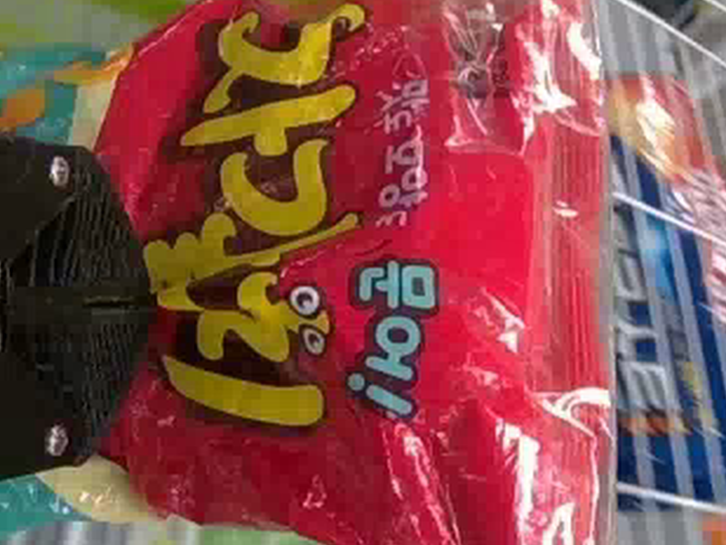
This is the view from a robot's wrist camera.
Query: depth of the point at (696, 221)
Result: approximately 52.3 centimeters
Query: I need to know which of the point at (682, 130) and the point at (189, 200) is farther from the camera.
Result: the point at (682, 130)
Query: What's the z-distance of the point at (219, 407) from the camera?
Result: approximately 18.2 centimeters
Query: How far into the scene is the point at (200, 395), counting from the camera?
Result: approximately 18.2 centimeters
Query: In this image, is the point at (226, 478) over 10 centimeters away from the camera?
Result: yes
